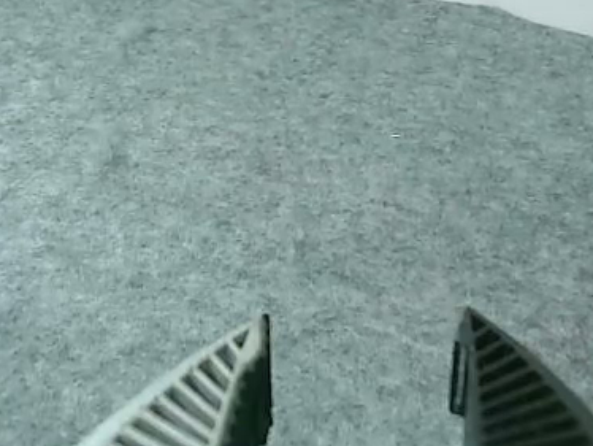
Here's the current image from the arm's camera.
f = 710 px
[INFO] the surface at 474,276 camera distance: 293 mm
[INFO] the surface at 574,276 observed depth: 295 mm
[INFO] deeper of the surface at 411,294 and the surface at 447,127: the surface at 447,127
[INFO] the surface at 473,38 distance from lens: 421 mm
[INFO] sensor-to-surface at 336,286 distance: 289 mm
[INFO] the surface at 335,399 distance from viewpoint: 254 mm
[INFO] real distance the surface at 411,294 to the surface at 336,286: 30 mm
